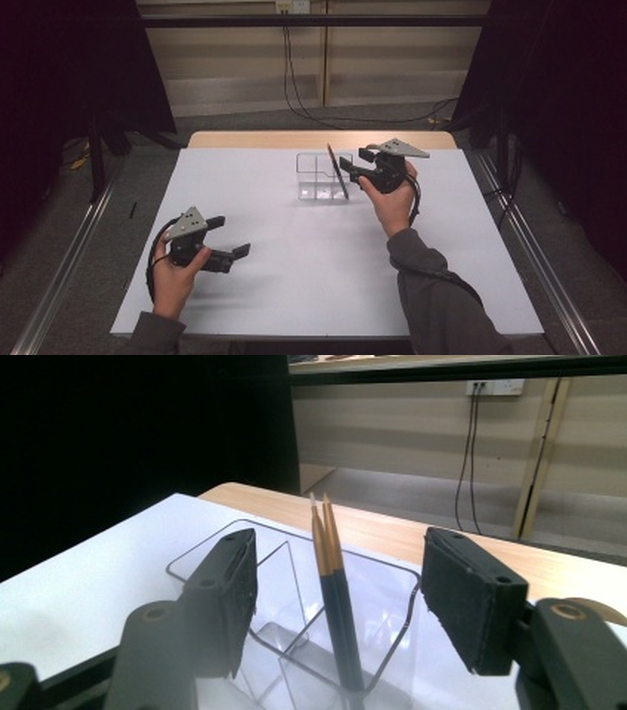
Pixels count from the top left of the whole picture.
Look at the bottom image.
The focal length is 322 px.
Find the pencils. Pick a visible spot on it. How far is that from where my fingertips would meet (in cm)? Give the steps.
Where the fingertips would meet: at (338, 550), depth ≈ 11.2 cm
Pencils: at (336, 593), depth ≈ 16.3 cm
Ahead = object depth - fingertip depth = 16.3 - 11.2 = 5.1 cm
Right of the fingertips ≈ 0.3 cm
Down from the fingertips ≈ 2.5 cm
Straight-line distance = √(ahead² + right² + down²) = √(5.1² + 0.3² + 2.5²) = 5.7 cm
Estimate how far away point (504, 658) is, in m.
0.074
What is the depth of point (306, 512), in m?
0.459
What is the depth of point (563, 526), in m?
1.355
